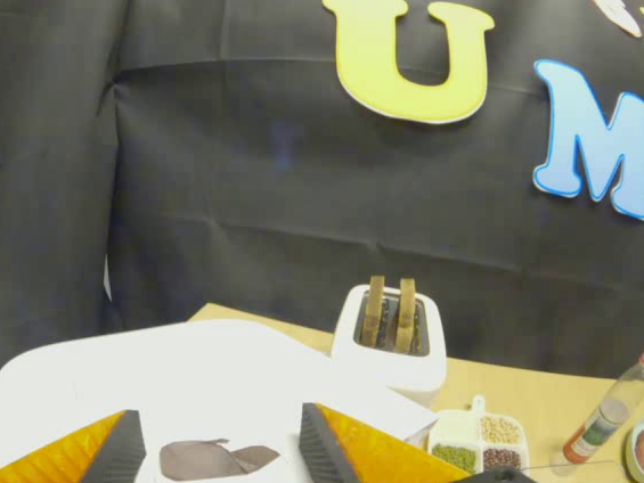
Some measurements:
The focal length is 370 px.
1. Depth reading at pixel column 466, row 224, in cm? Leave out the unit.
67.5
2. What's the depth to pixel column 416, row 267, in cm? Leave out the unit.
71.2
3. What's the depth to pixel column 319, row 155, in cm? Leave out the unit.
69.3
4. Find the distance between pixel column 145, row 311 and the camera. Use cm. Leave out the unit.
86.9
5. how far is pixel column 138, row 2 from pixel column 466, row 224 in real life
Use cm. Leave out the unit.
95.7
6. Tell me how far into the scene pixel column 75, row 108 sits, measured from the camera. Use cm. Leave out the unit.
61.1
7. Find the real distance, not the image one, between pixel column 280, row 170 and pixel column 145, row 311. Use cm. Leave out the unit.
56.2
